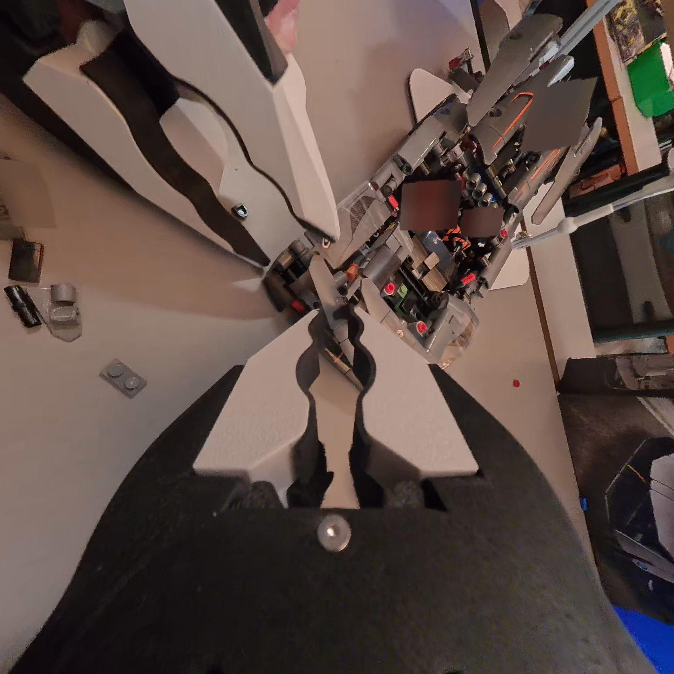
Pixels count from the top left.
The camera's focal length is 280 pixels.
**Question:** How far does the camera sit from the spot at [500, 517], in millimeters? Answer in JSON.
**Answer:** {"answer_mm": 55}

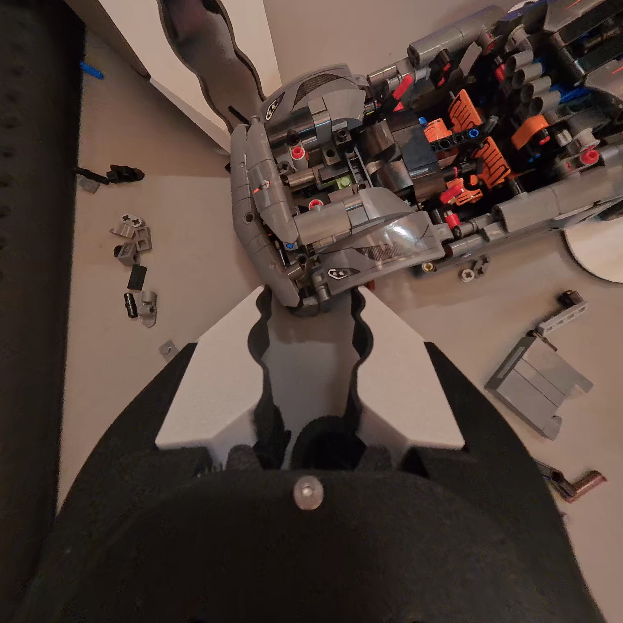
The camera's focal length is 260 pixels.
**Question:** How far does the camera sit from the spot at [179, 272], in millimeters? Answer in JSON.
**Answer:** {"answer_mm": 174}

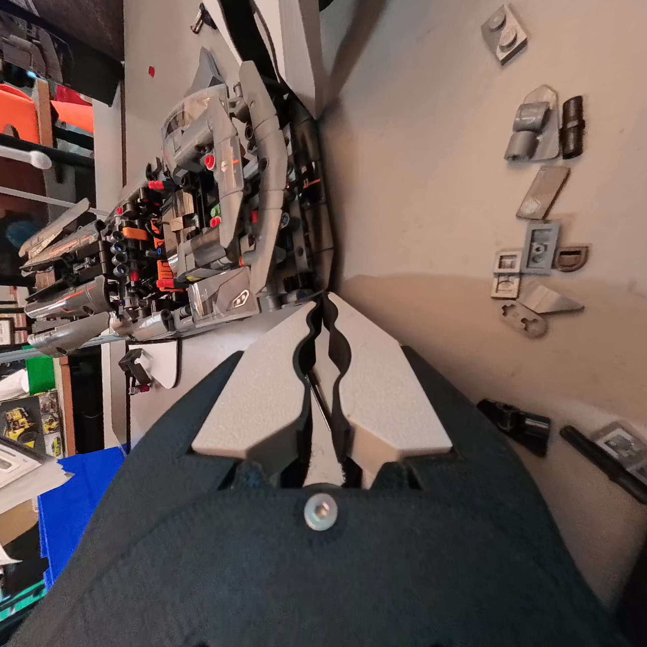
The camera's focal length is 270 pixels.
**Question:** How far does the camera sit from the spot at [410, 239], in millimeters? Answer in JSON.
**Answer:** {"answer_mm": 120}

